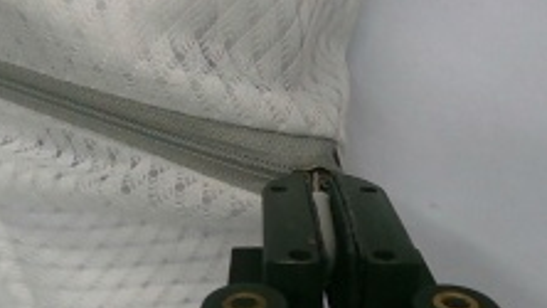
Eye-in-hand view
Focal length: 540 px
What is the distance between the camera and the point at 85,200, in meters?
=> 0.150 meters
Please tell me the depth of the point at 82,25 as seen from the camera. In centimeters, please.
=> 15.3 centimeters
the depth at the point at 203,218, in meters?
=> 0.145 meters
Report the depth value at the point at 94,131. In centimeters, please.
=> 15.9 centimeters
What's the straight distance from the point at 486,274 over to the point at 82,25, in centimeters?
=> 13.1 centimeters
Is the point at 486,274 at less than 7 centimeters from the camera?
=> no
